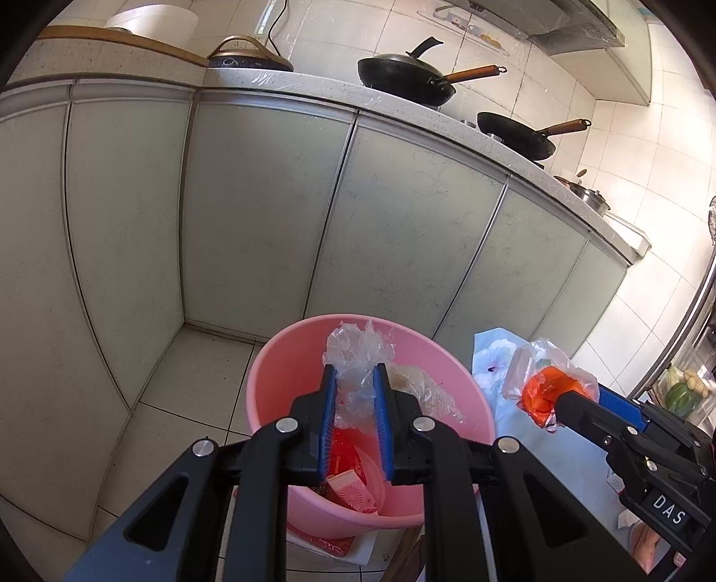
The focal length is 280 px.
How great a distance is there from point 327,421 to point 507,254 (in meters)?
0.750

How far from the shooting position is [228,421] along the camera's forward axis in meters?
0.595

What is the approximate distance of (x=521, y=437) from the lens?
0.222 m

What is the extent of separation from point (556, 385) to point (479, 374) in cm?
23.8

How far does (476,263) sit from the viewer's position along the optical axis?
68.9cm

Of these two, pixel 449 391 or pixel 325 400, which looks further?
pixel 449 391

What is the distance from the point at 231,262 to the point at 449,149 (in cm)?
60.0

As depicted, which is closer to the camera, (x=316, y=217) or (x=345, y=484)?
(x=345, y=484)

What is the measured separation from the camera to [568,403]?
10.3 centimetres

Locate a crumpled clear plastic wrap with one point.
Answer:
(358, 354)

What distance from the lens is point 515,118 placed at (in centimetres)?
89.0

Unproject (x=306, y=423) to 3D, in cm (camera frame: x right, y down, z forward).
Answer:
(-1.6, 3.9, 8.3)

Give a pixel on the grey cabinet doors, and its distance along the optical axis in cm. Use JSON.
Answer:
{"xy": [260, 215], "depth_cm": 59.7}

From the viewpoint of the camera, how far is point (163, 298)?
23.31 inches

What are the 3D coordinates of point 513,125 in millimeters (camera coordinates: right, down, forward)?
(506, -570, 637)

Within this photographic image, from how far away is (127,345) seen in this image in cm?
44.1

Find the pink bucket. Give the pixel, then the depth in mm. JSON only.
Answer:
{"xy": [278, 381], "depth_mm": 247}

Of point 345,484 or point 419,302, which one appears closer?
point 345,484

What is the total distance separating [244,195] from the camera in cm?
56.7

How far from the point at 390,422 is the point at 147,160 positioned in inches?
23.00
